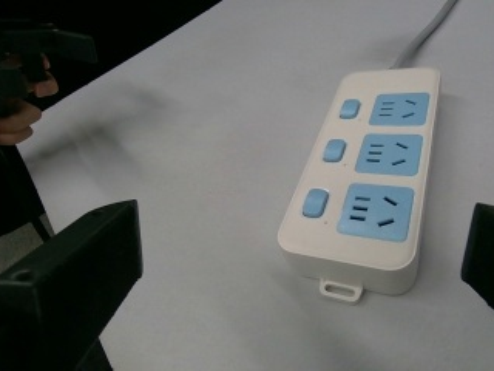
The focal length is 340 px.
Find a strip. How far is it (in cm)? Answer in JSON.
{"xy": [366, 176], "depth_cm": 18.9}
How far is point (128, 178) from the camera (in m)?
0.320
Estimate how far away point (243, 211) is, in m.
0.244
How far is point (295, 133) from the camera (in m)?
0.283
